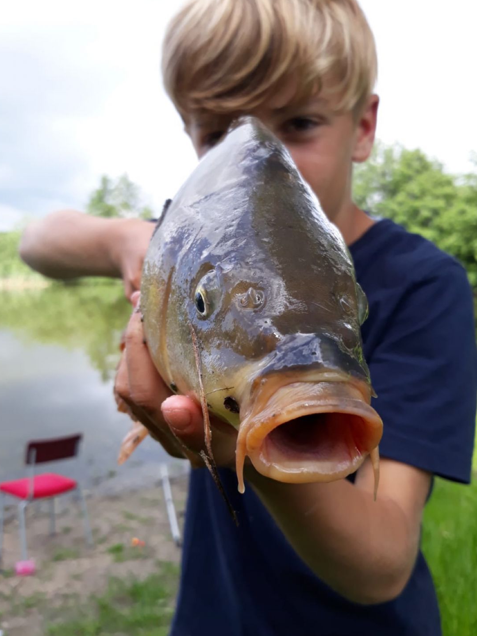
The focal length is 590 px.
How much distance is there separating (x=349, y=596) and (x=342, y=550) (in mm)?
228

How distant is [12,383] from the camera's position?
49.6ft

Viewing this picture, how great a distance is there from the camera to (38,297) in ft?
134

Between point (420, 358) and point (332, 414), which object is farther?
point (420, 358)

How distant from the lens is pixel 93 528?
6.51 metres

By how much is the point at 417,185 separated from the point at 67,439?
119 feet

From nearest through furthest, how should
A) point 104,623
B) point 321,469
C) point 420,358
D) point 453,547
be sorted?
point 321,469
point 420,358
point 453,547
point 104,623

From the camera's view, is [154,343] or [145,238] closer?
[154,343]

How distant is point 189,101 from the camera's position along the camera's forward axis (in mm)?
1671

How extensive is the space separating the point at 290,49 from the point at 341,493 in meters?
1.12

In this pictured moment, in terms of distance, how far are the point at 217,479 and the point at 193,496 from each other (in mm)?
1219

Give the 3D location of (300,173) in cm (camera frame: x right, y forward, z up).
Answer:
(11, 107, 26)

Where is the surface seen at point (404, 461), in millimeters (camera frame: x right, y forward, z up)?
(366, 1298, -317)

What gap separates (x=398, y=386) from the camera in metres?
1.39

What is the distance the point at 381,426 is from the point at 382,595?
738mm

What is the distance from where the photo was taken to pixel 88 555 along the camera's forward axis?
587 centimetres

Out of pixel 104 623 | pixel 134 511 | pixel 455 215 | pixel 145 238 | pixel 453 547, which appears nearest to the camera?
pixel 145 238

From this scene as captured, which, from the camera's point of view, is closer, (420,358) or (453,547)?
(420,358)

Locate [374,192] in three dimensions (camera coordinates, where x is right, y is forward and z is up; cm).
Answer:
(943, 4074, 873)

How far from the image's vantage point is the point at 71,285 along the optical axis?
46880mm

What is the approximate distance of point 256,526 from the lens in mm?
1656

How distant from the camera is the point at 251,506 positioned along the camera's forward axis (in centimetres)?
166

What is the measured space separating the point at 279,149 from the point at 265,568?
1153mm
